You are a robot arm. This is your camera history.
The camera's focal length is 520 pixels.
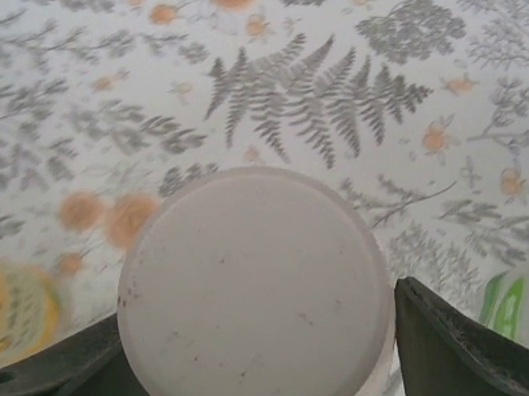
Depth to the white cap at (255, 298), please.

88 mm

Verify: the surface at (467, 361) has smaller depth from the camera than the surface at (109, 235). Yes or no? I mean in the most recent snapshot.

Yes

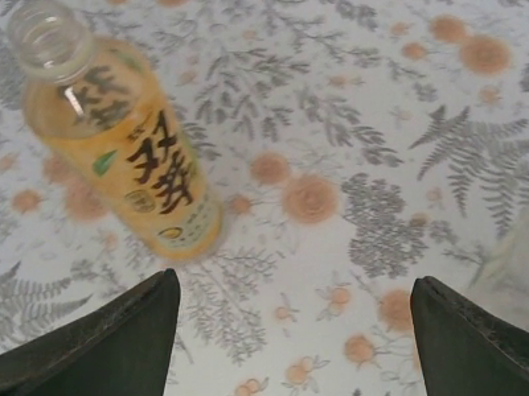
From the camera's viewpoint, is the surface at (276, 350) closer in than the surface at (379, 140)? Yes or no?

Yes

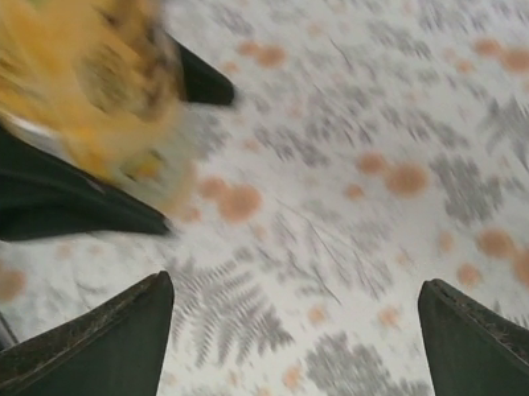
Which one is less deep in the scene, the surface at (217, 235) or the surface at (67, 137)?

The surface at (67, 137)

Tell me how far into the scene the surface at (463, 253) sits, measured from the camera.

448 mm

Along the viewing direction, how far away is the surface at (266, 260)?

502 mm

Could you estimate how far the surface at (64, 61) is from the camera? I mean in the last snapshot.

140 mm

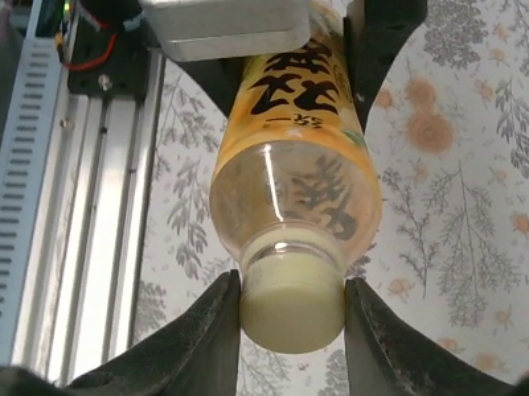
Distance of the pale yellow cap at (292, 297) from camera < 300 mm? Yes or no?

Yes

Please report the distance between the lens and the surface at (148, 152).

479 mm

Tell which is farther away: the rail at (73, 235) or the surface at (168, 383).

The rail at (73, 235)

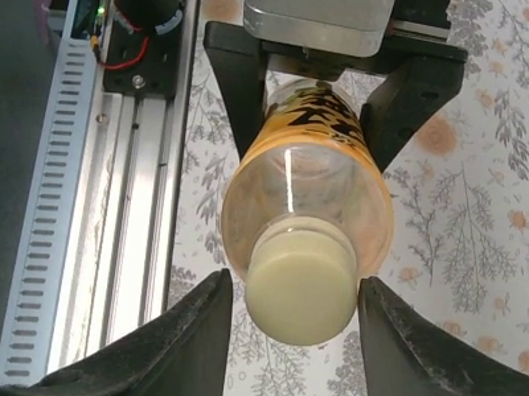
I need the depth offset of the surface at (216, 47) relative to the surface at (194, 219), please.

-286 mm

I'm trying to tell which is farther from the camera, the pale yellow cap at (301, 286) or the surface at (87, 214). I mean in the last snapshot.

The surface at (87, 214)

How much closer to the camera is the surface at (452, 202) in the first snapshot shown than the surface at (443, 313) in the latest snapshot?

135 mm

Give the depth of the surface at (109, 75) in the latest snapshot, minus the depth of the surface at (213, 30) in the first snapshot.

129 mm

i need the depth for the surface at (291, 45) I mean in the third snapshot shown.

669 mm

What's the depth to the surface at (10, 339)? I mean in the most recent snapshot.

442 mm

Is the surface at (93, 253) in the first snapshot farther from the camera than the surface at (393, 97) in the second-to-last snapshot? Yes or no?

No

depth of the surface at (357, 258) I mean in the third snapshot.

476 mm

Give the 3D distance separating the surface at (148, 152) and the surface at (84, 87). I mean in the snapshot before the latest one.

86 mm

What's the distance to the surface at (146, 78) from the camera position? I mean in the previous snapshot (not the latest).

501 mm

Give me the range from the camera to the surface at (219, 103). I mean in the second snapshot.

444 mm

